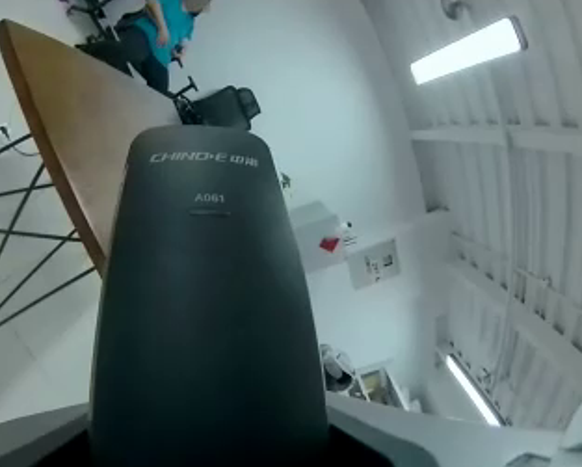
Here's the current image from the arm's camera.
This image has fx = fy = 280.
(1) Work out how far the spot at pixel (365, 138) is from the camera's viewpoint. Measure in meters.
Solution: 2.759
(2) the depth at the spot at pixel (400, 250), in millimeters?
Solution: 3002
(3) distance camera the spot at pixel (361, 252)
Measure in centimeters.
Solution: 292.4
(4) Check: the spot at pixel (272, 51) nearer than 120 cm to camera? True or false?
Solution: false
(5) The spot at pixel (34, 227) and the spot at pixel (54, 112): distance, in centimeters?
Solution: 84.2
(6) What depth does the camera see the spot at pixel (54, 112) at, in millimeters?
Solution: 276
